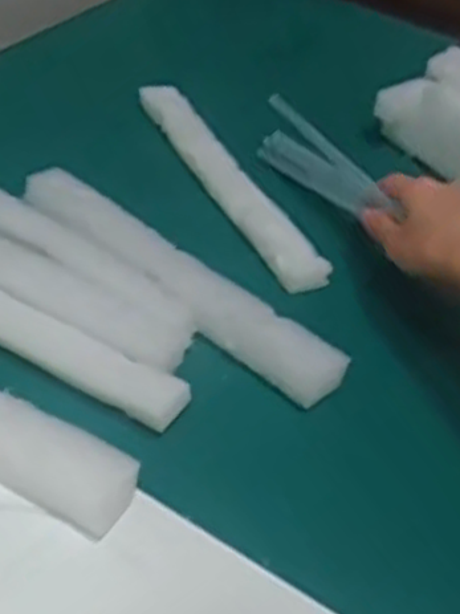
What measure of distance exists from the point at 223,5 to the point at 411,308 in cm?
41.5

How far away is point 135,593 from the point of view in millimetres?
406

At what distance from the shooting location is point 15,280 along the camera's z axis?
0.543 m

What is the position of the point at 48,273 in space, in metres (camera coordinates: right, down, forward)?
(-0.104, -0.019, 0.546)

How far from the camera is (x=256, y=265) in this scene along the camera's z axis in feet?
2.016

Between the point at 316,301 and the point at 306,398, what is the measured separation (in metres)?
0.094

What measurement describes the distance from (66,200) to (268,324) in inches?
6.38

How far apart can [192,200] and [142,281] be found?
13.4cm

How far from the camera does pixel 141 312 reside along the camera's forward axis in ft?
1.734

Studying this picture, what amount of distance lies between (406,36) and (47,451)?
607mm

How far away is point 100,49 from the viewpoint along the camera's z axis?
822mm

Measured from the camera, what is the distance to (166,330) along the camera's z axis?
0.522m

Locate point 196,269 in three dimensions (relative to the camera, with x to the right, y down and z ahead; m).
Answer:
(-0.020, -0.021, 0.569)

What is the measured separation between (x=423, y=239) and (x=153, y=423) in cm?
18.6

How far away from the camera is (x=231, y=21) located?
2.896 feet

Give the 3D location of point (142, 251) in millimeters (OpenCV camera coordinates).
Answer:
(-53, -33, 579)

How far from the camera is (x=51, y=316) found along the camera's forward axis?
1.724 ft

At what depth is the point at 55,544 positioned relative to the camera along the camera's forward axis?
1.373 ft
